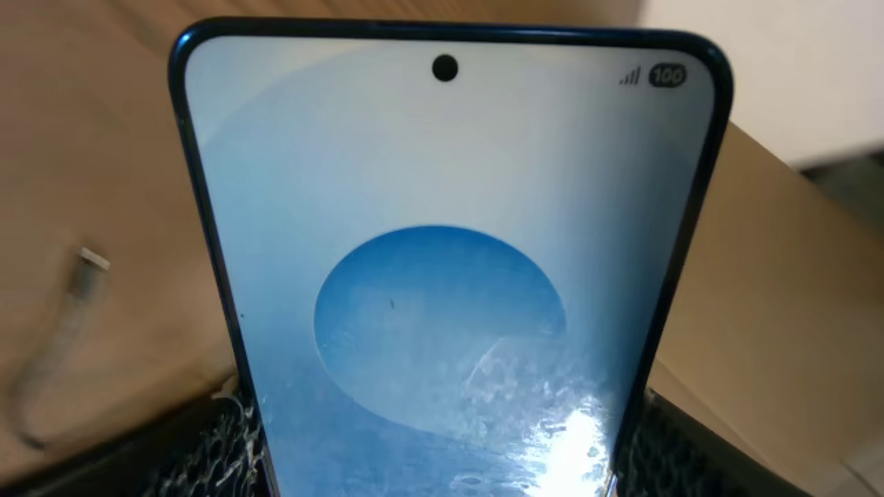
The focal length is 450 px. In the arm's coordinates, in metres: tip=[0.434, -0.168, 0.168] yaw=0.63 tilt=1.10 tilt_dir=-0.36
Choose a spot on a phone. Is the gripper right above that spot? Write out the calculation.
Phone: at (452, 170)
Spot straight below the gripper: (441, 407)
Gap right in the picture ~ 0.026 m
Gap up in the picture ~ 0.041 m
Picture right, in the arm's axes = (cos(yaw), sin(yaw)) = (cos(0.63), sin(0.63)) = (0.808, 0.589)
Picture up, in the arm's axes = (-sin(yaw), cos(yaw)) = (-0.589, 0.808)
Move = gap right * picture right + gap up * picture up = 0.026 * (0.808, 0.589) + 0.041 * (-0.589, 0.808) = (-0.003, 0.048) m
Goal = tip + move = (0.434, -0.168) + (-0.003, 0.048) = (0.431, -0.120) m
Distance to move = sqrt((-0.003)**2 + 0.048**2) = 0.048 m
Lined up (within 0.02 m)? 0.048 >= 0.02, so no
